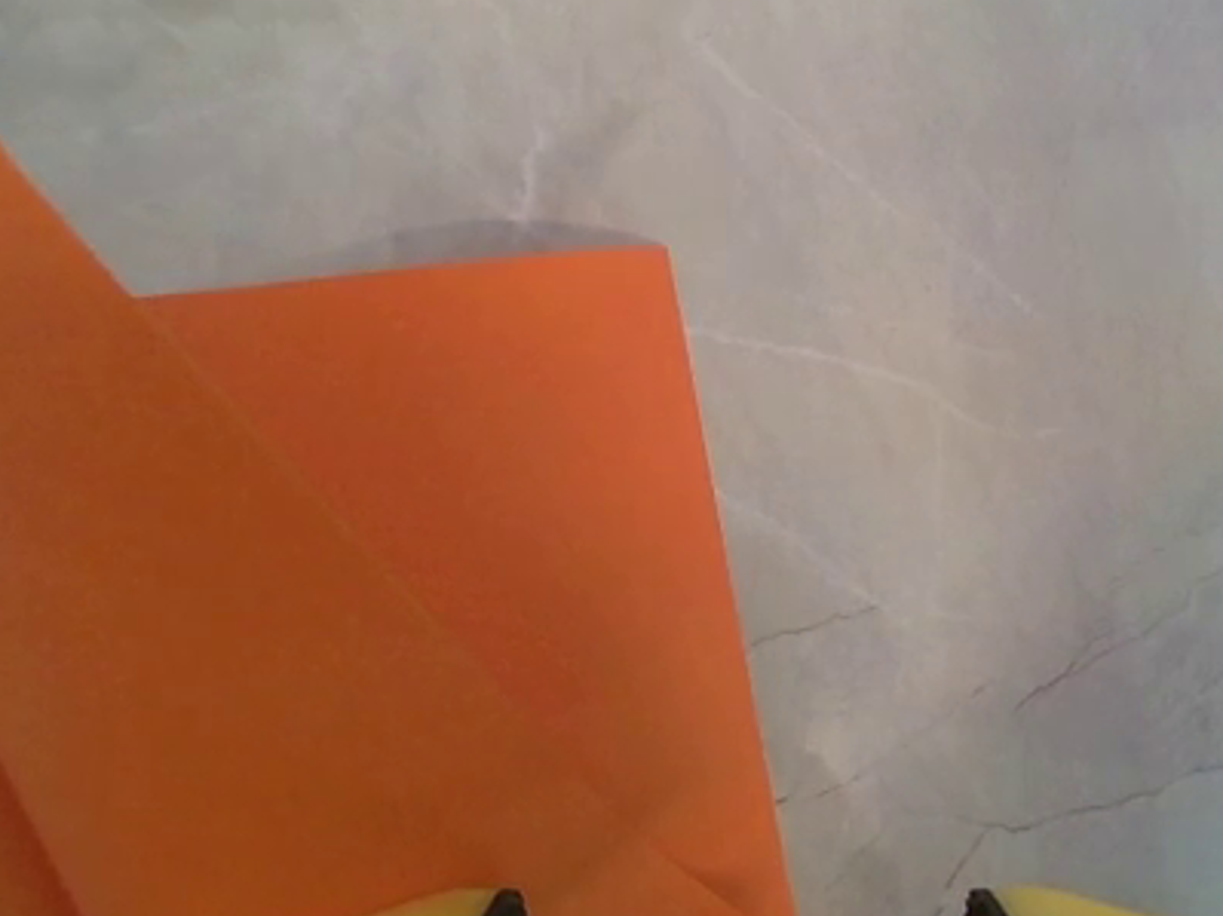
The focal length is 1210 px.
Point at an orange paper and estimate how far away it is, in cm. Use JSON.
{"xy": [222, 641], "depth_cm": 8.1}
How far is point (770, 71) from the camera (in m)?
0.12
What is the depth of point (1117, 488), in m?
0.17
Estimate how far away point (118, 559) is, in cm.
7.6
